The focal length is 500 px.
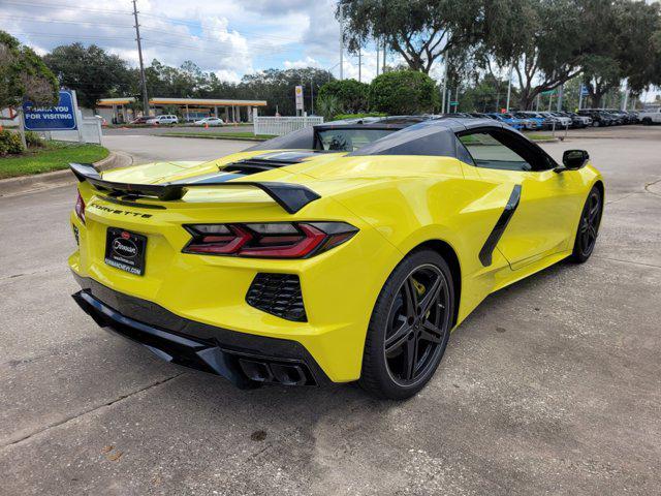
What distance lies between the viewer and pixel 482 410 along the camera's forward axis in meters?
2.46

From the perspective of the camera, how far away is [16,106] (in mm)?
12742

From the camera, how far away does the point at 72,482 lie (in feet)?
6.56

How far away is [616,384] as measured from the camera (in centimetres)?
270

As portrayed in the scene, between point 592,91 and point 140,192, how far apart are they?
59.4 m

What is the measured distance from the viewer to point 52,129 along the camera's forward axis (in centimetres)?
1652

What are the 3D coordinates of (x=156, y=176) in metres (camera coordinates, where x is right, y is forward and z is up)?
(-1.07, 3.06, 0.44)

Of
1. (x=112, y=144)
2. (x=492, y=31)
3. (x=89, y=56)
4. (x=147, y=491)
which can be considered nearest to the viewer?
(x=147, y=491)

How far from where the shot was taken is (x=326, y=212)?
2.01 m

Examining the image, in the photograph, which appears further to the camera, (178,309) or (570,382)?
(570,382)

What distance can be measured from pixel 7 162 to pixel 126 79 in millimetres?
67025

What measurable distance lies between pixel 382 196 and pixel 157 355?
4.14 ft

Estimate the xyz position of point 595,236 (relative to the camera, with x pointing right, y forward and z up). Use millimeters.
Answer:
(2611, 4906, 117)

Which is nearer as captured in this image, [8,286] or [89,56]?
[8,286]

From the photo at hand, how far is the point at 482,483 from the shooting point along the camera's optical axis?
1.98m

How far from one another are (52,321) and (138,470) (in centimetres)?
190

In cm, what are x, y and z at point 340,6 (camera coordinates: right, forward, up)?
(60, 3033, 1469)

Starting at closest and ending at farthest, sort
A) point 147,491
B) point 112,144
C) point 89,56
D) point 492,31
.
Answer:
1. point 147,491
2. point 112,144
3. point 492,31
4. point 89,56

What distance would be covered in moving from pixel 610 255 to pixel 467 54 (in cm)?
2950

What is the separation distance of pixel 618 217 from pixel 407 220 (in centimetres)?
572

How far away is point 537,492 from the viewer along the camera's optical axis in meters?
1.93

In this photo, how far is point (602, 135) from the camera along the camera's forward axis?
28.3 meters

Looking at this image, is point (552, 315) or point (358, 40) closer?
point (552, 315)
